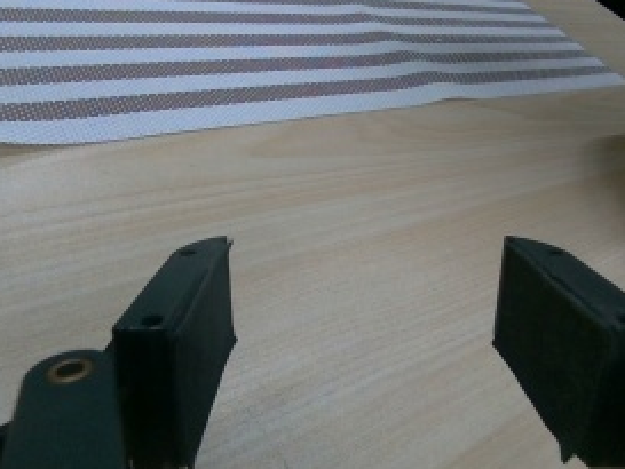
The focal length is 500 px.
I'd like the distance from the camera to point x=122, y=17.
245 mm
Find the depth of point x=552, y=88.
345 mm
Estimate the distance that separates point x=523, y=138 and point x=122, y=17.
224 mm
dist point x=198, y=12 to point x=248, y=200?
137 mm
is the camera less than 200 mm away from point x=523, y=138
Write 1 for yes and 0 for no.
0
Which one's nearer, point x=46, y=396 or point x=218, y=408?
point x=46, y=396
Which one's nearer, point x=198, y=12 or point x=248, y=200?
point x=248, y=200
